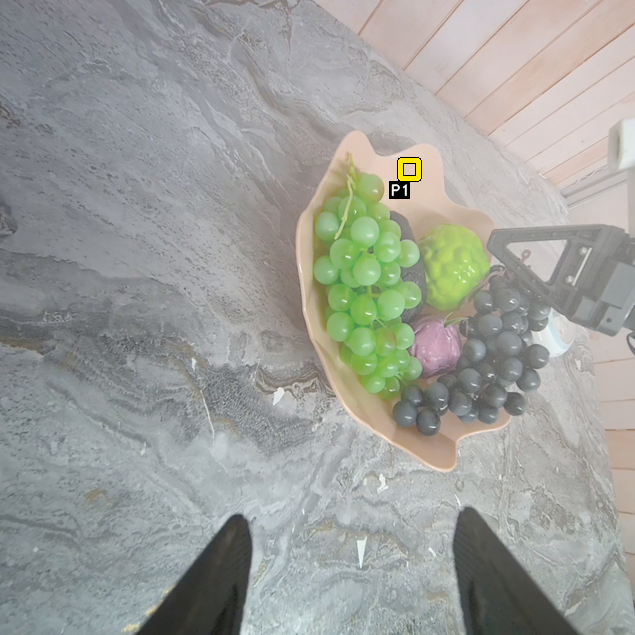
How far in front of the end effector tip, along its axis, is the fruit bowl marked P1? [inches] 10.6 inches.
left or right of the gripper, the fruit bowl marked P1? Looks like right.
